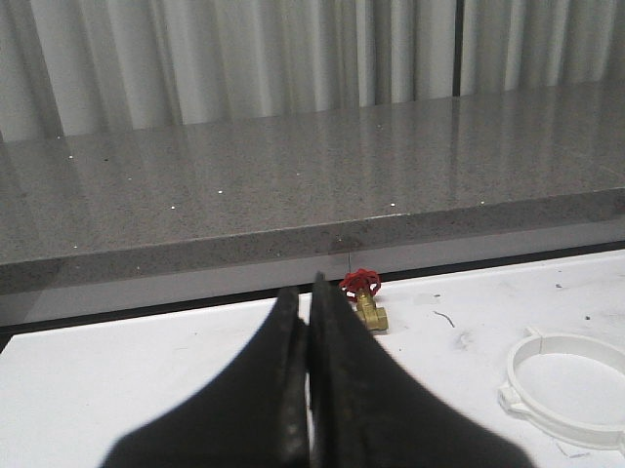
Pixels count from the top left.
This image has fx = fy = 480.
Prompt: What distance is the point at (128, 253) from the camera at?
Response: Roughly 0.569 m.

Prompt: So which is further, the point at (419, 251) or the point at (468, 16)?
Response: The point at (468, 16).

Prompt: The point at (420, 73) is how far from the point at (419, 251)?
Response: Roughly 0.702 m.

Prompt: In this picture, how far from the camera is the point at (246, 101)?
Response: Roughly 1.144 m.

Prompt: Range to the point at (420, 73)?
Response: Roughly 1.188 m.

